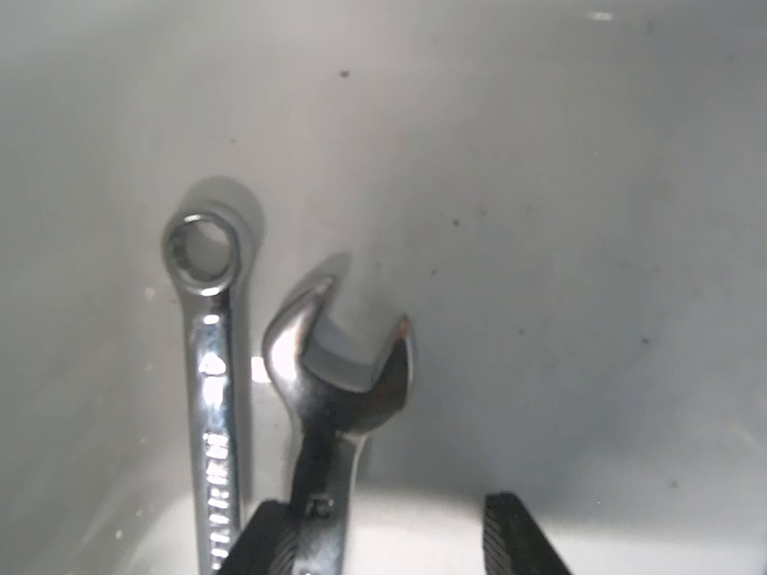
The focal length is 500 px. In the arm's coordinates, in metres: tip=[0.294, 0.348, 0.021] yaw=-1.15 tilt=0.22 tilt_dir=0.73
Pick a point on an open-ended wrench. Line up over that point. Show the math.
Open-ended wrench: at (336, 412)
Spot straight below the gripper: (380, 493)
Gap right in the picture ≈ -0.008 m
Gap up in the picture ≈ 0.020 m
Picture right, in the arm's axes = (cos(yaw), sin(yaw)) = (cos(-1.15), sin(-1.15)) = (0.408, -0.913)
Picture up, in the arm's axes = (-sin(yaw), cos(yaw)) = (0.913, 0.408)
Move = gap right * picture right + gap up * picture up = -0.008 * (0.408, -0.913) + 0.020 * (0.913, 0.408) = (0.015, 0.015) m
New position = tip + move = (0.294, 0.348) + (0.015, 0.015) = (0.309, 0.363) m
Length of the move = sqrt(0.015^2 + 0.015^2) = 0.021 m
Lined up before moving (within 0.02 m)? 0.021 >= 0.02, so no
